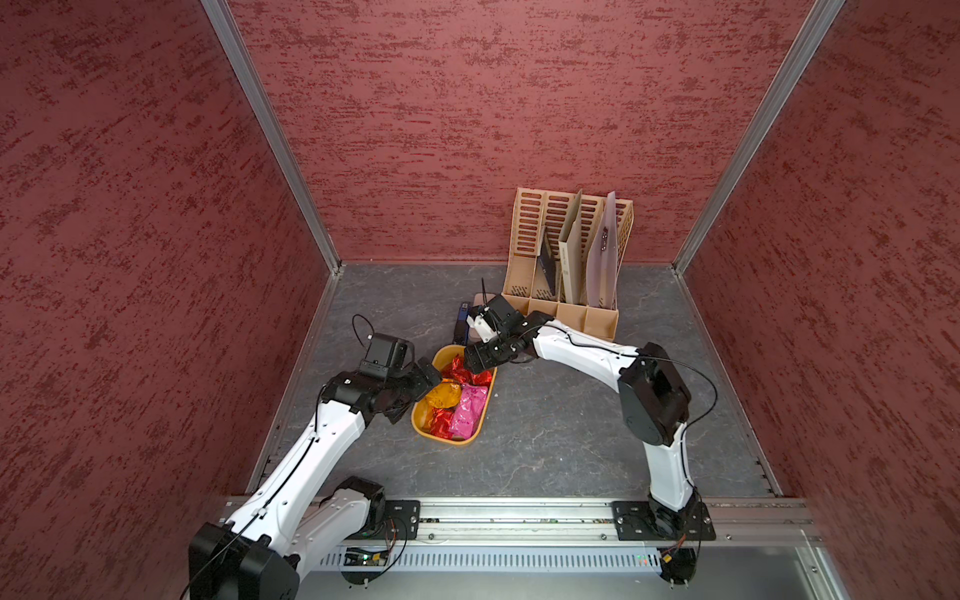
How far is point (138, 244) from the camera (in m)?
0.572
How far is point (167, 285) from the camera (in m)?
0.626
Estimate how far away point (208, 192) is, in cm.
71.5
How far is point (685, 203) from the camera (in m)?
1.094
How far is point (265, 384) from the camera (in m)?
0.903
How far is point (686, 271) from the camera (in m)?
1.254
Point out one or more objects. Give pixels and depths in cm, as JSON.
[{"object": "white vented cable channel", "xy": [383, 561], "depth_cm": 72.2}, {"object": "beige folder in organizer", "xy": [569, 241], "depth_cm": 86.6}, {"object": "lilac clipboard in organizer", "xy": [602, 263], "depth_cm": 119.2}, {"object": "aluminium base rail", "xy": [475, 523], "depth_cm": 76.8}, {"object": "black folder in organizer", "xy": [549, 263], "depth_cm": 103.9}]
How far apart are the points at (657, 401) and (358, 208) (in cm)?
96.6
